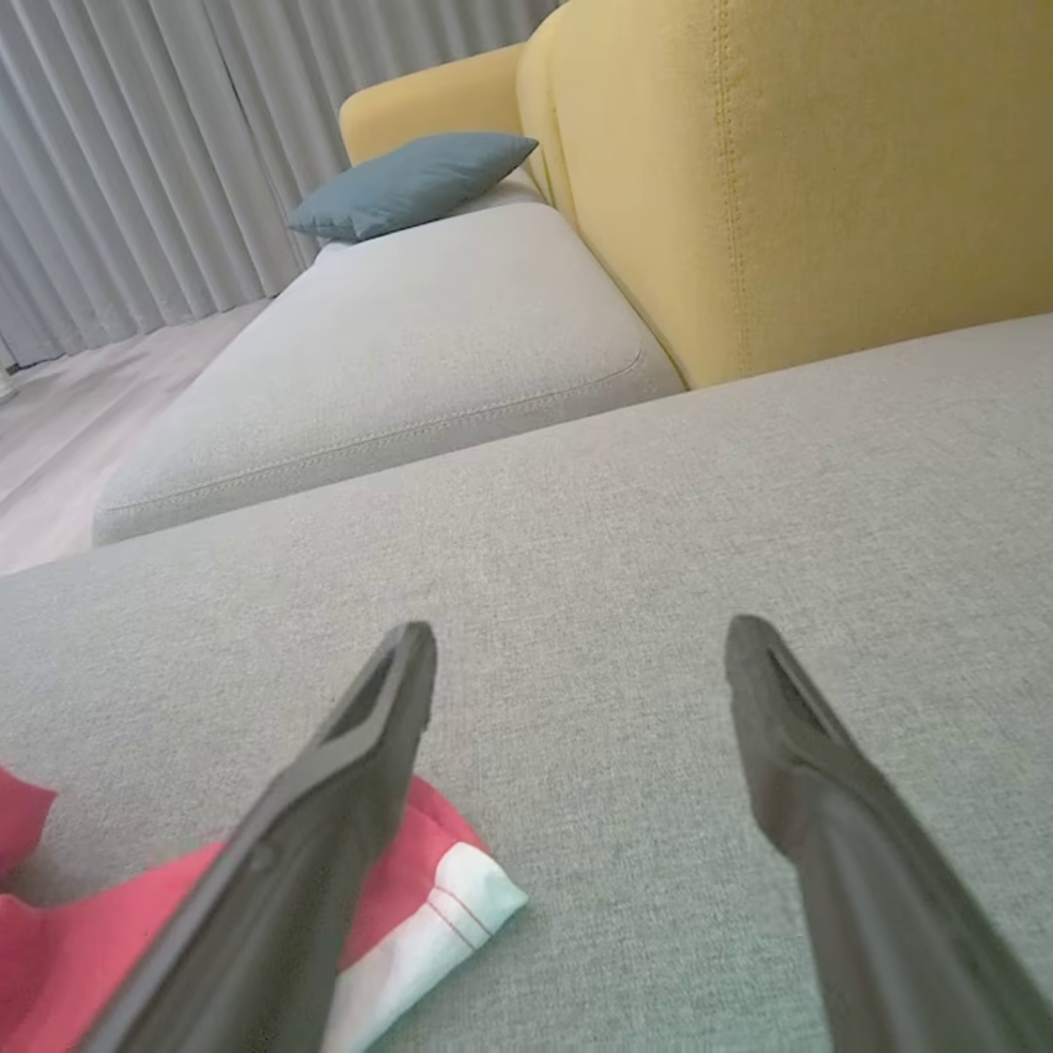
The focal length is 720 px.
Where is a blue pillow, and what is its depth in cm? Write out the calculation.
Position in the image: (402, 187)
Edges: (304, 233), (521, 136)
Span in pixels = sqrt((521 - 304)^2 + (233 - 136)^2) = 238 px
True span ≈ 54.3 cm
Depth = focal length * true span / span in pixels = 720 * 54.3 / 238 = 164.3 cm
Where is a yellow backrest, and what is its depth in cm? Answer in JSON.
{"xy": [825, 165], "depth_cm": 47.2}
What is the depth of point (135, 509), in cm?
62.2
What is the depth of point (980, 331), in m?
0.441
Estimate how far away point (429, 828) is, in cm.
19.2
